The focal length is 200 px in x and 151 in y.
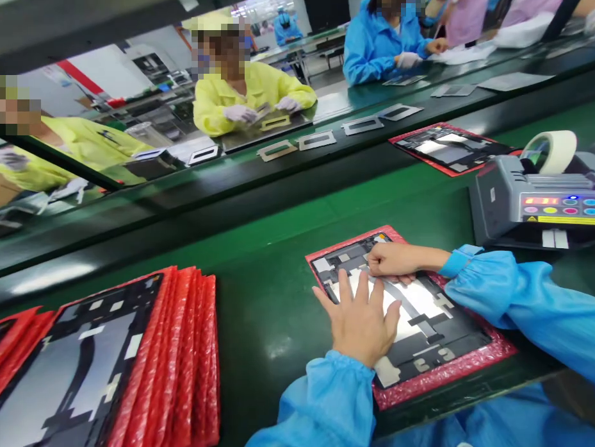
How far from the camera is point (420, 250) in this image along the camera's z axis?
0.815 ft

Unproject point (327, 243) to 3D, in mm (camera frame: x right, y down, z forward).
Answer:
(65, 56, 417)

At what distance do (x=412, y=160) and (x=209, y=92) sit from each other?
100.3cm

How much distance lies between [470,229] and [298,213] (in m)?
0.38

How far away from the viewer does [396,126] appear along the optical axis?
0.64 meters

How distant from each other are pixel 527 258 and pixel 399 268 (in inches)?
8.44

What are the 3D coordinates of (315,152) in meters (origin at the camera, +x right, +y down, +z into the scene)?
(0.067, -0.318, 0.690)

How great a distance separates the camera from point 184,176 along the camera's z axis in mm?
923

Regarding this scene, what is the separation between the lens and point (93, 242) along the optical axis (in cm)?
76.9

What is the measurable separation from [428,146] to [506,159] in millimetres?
298

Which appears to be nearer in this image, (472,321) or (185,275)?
(472,321)

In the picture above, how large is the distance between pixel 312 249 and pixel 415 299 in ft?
0.72

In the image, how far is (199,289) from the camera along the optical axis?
388 millimetres

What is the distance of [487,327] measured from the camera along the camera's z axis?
0.736ft

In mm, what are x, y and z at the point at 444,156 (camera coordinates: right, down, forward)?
(375, -225, 463)

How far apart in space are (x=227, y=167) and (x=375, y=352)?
2.935 ft

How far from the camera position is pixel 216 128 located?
0.95 m

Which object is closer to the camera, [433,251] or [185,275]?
[433,251]

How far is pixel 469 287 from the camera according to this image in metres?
0.20

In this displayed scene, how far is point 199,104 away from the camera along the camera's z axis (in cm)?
100.7
